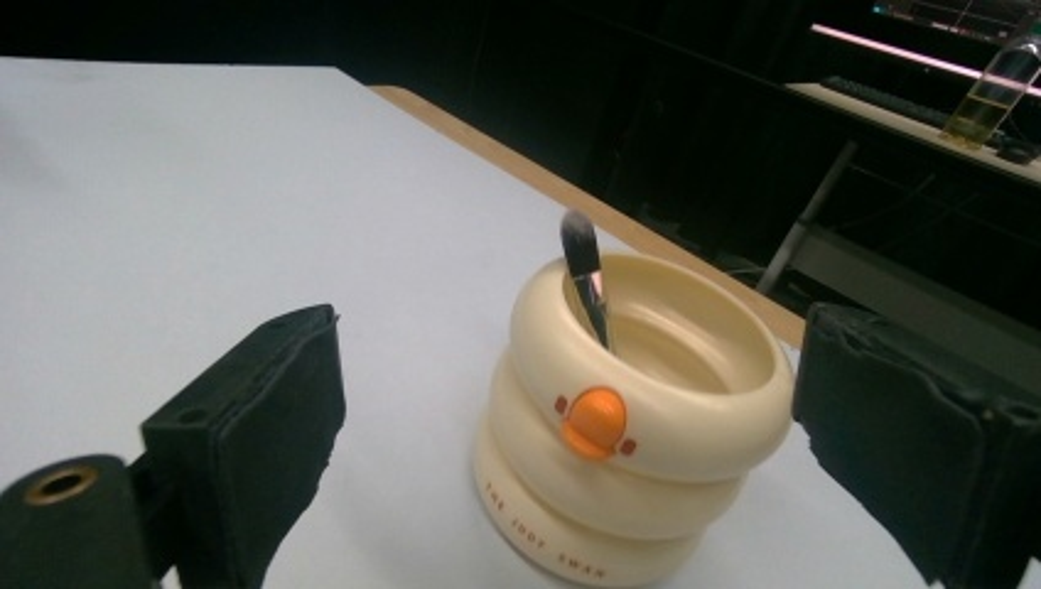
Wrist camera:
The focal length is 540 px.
> Grasp planning: width of the orange button?
Approximately 16 millimeters
> What's the distance from my viewpoint to the bottle?
Approximately 999 millimeters
> Depth-wise, the orange button or the small brush: which comes first?
The orange button
> How much distance separates the camera from the cup?
Approximately 151 millimeters
